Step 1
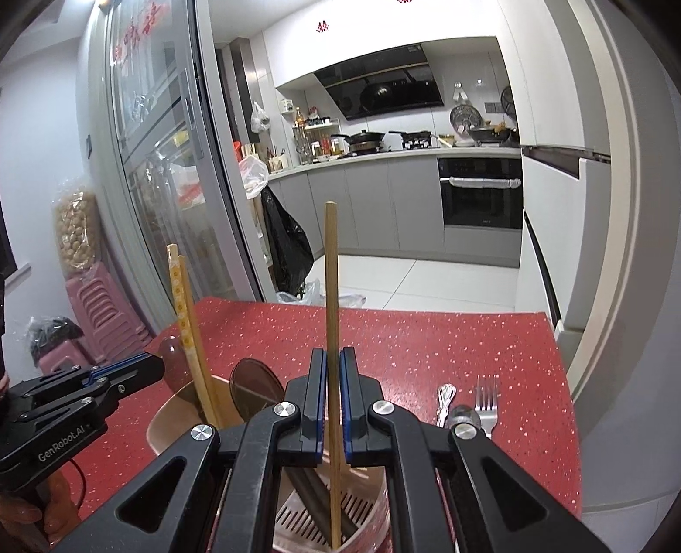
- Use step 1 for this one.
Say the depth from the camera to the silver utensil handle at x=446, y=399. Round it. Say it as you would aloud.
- Twenty-six centimetres.
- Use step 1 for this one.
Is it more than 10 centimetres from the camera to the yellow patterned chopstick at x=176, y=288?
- Yes.
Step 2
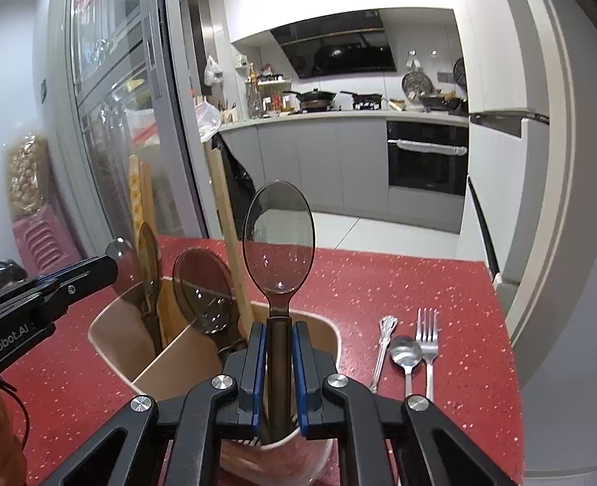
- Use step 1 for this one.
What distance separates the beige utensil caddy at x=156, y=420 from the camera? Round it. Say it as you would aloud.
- Thirteen centimetres.
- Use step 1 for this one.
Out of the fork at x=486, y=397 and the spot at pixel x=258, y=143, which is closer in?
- The fork at x=486, y=397.
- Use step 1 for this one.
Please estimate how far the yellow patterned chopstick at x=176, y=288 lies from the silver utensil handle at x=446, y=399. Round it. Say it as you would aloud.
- Twenty-eight centimetres.
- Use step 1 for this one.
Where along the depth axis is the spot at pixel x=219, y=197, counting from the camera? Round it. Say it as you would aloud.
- Forty-eight centimetres.
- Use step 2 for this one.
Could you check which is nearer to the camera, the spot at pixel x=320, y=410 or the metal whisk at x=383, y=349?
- The spot at pixel x=320, y=410.
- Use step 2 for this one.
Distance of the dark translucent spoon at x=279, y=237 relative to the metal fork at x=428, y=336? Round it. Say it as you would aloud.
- Twenty-two centimetres.
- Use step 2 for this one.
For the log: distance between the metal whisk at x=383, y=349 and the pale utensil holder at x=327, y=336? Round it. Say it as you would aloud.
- Sixteen centimetres.
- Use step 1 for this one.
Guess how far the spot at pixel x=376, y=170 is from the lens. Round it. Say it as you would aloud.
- One hundred seventy-three centimetres.
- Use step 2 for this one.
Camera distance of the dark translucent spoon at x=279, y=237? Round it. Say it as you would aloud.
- Thirteen centimetres.
